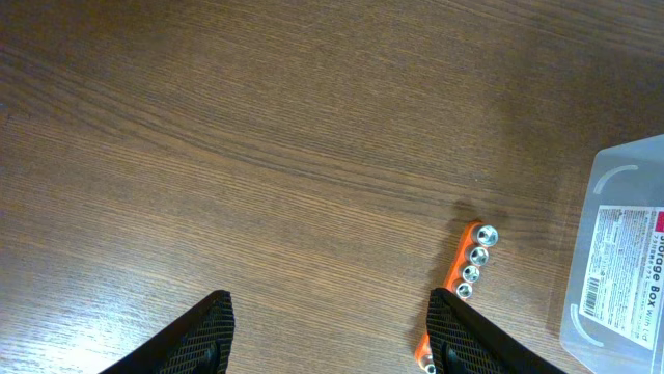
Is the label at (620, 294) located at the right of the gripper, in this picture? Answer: yes
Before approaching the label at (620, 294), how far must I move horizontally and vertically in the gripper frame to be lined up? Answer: It's 17.0 cm to the right and 7.0 cm down in the gripper's frame.
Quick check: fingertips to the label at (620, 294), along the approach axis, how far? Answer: Something like 7.8 cm.
